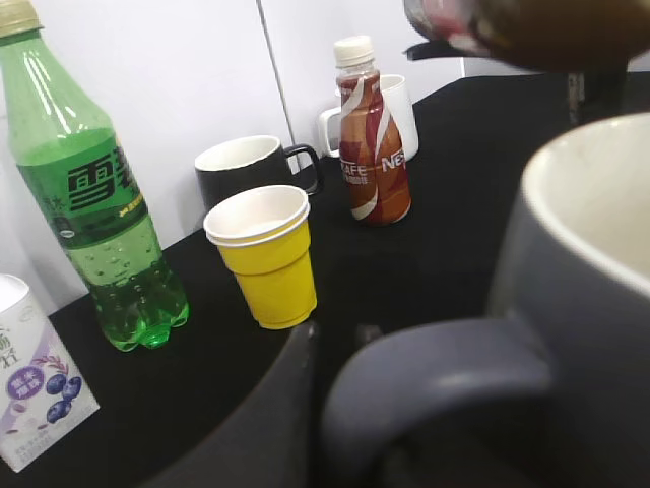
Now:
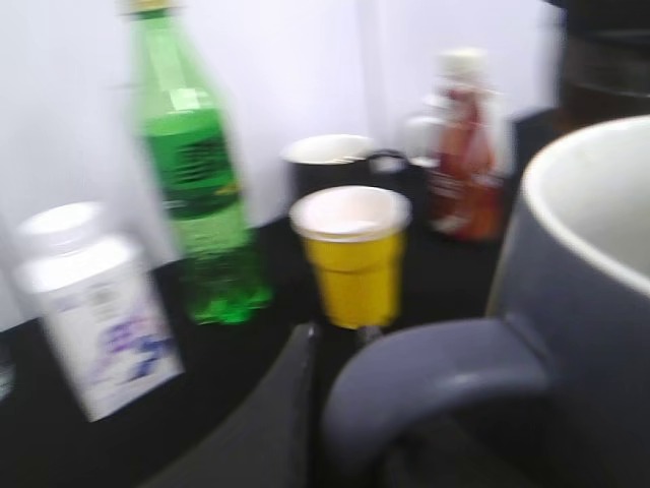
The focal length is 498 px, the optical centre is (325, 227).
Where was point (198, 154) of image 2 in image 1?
[90, 176]
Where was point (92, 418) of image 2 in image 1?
[18, 467]
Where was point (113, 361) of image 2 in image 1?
[27, 406]
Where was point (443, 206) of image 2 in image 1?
[359, 194]
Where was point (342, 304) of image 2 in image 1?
[267, 306]
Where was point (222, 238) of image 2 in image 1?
[132, 259]
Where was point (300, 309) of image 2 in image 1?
[227, 318]
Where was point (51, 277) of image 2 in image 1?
out of view
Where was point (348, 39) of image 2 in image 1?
[245, 40]
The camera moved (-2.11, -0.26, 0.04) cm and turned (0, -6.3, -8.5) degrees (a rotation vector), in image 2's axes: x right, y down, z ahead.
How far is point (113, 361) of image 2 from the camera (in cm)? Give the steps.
Same point in image 1: (27, 406)
Lens distortion: small
Corrected for the turn = (27, 406) rotated by (0, 6.3, 8.5) degrees = (76, 356)
Disparity in x = 76 - 113 = -37 px
Pixels from centre = 76 - 325 = -249 px
Depth = (focal length * move right - pixels from centre * move ahead) / disparity = (498 * (-2.11) - (-249) * 0.04) / (-37) = (-1050.78 - (-9.96)) / (-37) = -1040.82 / (-37) = 28.1 cm
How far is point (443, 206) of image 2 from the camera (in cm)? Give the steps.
Same point in image 1: (359, 194)
Lens distortion: small
Corrected for the turn = (359, 194) rotated by (0, 6.3, 8.5) degrees = (419, 203)
Disparity in x = 419 - 443 = -24 px
Pixels from centre = 419 - 325 = 94 px
Depth = (focal length * move right - pixels from centre * move ahead) / disparity = (498 * (-2.11) - 94 * 0.04) / (-24) = (-1050.78 - 3.76) / (-24) = -1054.54 / (-24) = 43.9 cm
